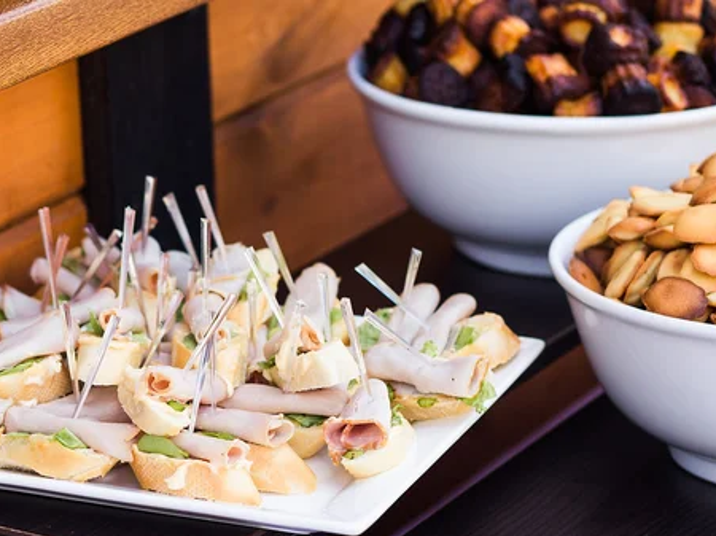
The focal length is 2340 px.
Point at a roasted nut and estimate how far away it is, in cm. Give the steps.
Location: (677, 299)
Edges: (645, 293), (707, 304)
Size in pixels = √((707 - 645)² + (304 - 293)²) = 63 px
True size ≈ 3.0 cm
Depth = focal length · true size / size in pixels = 2340 · 3.0 / 63 = 111.4 cm
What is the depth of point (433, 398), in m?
1.152
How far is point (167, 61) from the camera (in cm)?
136.7
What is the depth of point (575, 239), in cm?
126.3
